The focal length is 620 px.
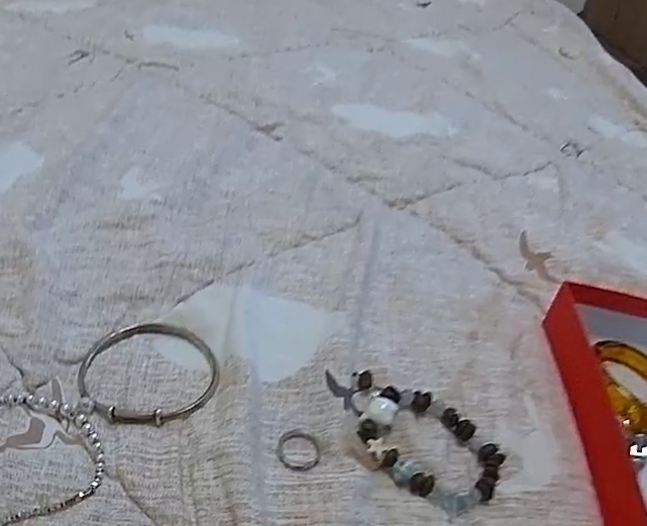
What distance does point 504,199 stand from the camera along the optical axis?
0.51 meters

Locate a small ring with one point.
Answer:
(286, 448)

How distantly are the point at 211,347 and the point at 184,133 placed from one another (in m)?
0.24

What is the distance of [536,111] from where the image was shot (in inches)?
28.42

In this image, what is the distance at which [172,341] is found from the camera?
313 millimetres

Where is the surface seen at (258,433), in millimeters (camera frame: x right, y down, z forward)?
(-29, 78, 276)

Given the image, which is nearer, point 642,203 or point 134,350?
point 134,350

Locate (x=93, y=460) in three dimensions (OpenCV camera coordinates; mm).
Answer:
(-101, 84, 250)

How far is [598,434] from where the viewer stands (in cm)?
29.9

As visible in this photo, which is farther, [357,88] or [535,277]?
[357,88]

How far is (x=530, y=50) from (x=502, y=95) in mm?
274

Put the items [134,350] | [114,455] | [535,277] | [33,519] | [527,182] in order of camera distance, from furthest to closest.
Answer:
[527,182] > [535,277] > [134,350] > [114,455] > [33,519]

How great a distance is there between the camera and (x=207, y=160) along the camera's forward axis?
0.46 meters

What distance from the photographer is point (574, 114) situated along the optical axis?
2.467 ft

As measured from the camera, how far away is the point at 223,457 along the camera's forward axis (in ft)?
0.86

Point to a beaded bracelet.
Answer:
[455,421]

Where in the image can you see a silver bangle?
(140, 328)

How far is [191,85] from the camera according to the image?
0.57 meters

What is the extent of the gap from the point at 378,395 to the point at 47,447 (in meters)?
0.16

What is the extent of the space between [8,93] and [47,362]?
355 mm
